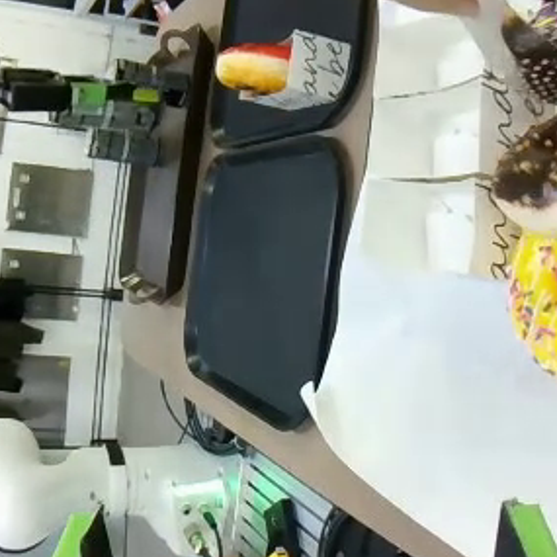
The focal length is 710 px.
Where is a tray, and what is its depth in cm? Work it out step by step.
Pixel: (260, 299)
Edges: (251, 410), (277, 144)
Size in pixels = sqrt((277 - 251)^2 + (410 - 144)^2) = 267 px
Actual size: about 27.0 cm
Depth = focal length * actual size / size in pixels = 710 * 27.0 / 267 = 71.8 cm
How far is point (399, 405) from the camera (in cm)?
44.9
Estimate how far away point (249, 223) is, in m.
0.751
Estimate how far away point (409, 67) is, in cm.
46.1
